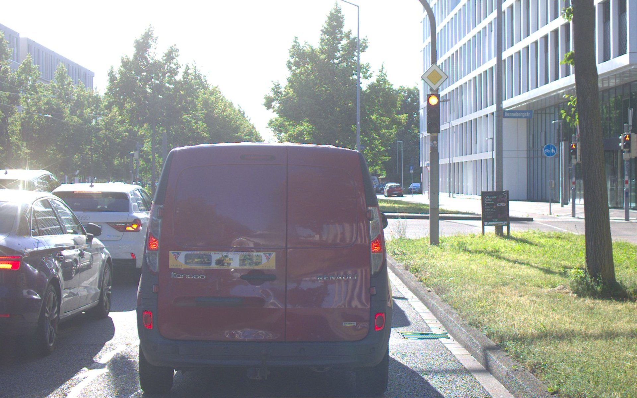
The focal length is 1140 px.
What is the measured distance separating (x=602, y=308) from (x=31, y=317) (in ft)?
21.1

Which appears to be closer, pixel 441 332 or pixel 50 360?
pixel 50 360

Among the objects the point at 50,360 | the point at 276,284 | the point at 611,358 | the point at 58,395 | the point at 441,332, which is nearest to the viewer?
the point at 276,284

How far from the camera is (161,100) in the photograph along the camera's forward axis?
6751cm

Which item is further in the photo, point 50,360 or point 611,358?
point 50,360

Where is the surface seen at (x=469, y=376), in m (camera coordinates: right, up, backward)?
(1.23, -1.44, -9.07)

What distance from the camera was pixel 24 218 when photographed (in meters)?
9.63

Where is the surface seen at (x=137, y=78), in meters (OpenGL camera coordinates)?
(-10.59, 6.87, -67.16)

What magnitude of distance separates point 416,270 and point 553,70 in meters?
52.1

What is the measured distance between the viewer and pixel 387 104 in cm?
6643

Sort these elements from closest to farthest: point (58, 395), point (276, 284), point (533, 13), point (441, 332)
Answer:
point (276, 284) → point (58, 395) → point (441, 332) → point (533, 13)

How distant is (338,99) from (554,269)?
49181 mm

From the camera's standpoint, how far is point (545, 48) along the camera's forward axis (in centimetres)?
7027

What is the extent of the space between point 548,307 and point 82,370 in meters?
5.54

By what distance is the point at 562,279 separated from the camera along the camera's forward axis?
16.1 meters

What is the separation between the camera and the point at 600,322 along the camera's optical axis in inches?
440

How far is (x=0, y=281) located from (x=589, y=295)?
7.32 metres

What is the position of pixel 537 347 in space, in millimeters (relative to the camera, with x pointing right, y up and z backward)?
(1864, -1277, -9595)

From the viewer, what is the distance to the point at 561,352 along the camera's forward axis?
365 inches

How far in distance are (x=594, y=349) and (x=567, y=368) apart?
1.09 meters

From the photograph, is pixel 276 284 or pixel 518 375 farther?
pixel 518 375

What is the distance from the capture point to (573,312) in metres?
11.9

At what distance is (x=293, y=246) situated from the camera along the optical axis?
24.5 ft
